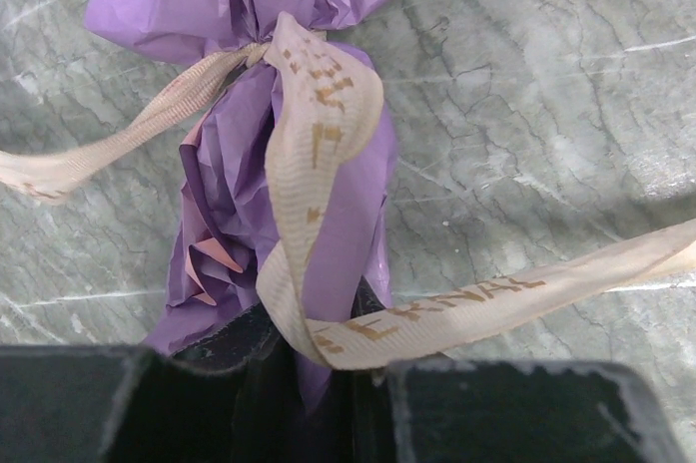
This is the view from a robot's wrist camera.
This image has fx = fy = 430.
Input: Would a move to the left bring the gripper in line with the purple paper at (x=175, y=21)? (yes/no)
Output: Yes
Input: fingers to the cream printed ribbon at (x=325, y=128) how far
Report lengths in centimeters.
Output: 6.8 centimetres
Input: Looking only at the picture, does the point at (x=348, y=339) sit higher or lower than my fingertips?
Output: Lower
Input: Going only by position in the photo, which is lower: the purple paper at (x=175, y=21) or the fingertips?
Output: The fingertips
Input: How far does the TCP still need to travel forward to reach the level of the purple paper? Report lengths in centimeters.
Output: 5.6 centimetres
